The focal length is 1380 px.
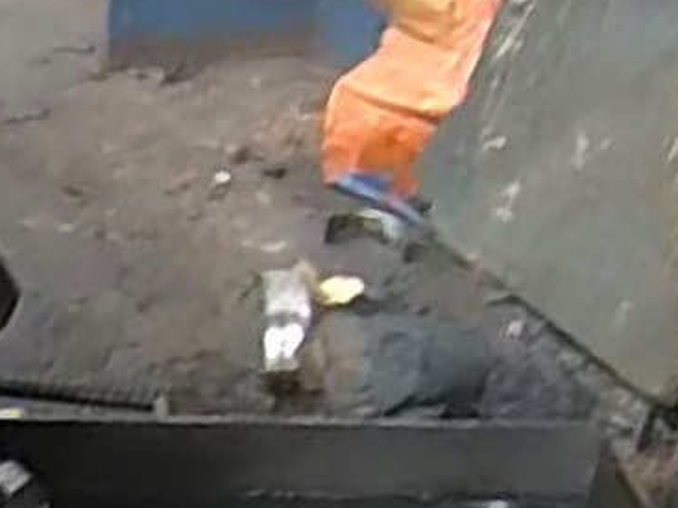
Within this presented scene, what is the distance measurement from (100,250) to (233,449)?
36.6cm

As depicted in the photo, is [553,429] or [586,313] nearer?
[553,429]

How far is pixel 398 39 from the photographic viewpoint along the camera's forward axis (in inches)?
54.05

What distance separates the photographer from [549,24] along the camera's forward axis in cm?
111.2

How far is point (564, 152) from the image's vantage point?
3.386 feet

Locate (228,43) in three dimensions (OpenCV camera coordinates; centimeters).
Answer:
(-12.3, -23.4, 151.1)

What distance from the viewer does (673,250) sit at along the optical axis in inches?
34.02

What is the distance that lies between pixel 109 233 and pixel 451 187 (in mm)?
292

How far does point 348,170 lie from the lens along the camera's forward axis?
4.229 ft

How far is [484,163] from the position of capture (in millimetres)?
1148

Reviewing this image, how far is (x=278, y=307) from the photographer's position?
102.6 centimetres

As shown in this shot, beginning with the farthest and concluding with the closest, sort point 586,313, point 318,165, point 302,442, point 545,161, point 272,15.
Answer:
point 272,15, point 318,165, point 545,161, point 586,313, point 302,442

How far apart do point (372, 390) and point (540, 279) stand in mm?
167

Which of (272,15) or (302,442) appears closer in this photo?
(302,442)

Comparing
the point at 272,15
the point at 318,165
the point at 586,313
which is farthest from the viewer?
the point at 272,15

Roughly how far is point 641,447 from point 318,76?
65.9 cm

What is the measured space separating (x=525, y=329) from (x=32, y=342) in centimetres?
36.2

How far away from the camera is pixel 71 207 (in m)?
1.170

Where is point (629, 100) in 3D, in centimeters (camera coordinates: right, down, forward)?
(20.1, -10.7, 95.7)

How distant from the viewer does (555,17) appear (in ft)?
3.628

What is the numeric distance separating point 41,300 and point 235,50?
55.2 cm

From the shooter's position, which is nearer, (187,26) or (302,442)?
(302,442)

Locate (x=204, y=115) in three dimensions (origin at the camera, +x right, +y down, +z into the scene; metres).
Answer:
(-0.141, -0.145, 1.428)
